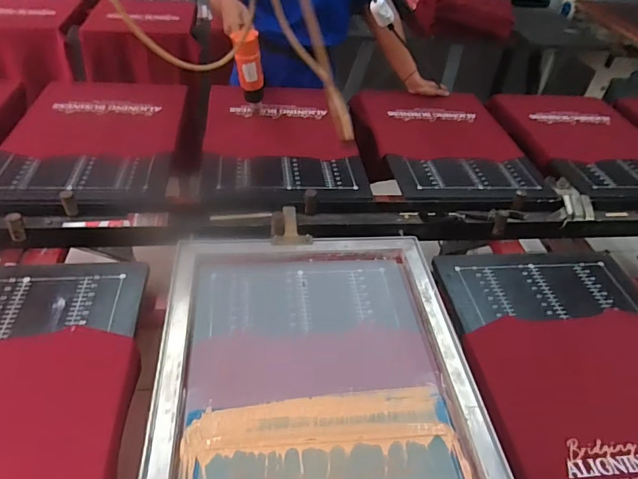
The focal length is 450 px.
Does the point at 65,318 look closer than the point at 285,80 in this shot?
Yes

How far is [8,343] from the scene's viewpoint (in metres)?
0.679

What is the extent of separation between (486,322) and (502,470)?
26.2 centimetres

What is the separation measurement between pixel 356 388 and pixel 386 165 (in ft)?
2.193

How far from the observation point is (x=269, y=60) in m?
1.336

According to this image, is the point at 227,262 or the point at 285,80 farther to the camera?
the point at 285,80

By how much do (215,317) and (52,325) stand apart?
9.97 inches

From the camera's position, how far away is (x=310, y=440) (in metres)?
0.601

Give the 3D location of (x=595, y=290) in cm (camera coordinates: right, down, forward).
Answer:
(53.0, 9.8, 85.4)

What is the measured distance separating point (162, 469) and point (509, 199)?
2.717ft

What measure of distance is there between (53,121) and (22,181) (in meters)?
0.266

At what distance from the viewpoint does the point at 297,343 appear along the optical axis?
28.10 inches

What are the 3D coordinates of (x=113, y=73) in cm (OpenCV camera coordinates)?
(-77.2, -62.4, 169.9)

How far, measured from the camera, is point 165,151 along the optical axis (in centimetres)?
111.7

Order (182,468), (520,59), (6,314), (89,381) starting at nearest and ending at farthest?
(182,468)
(89,381)
(6,314)
(520,59)

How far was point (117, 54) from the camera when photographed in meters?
1.683

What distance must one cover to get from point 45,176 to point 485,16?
63.93 inches

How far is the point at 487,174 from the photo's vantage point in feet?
3.659

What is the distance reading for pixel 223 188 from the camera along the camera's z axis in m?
1.006

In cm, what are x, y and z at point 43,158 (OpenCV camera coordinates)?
(-63.5, -18.5, 103.4)

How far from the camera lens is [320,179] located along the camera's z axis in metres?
1.060

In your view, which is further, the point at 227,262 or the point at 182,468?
the point at 227,262

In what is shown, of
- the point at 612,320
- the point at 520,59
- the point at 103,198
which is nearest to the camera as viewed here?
the point at 612,320
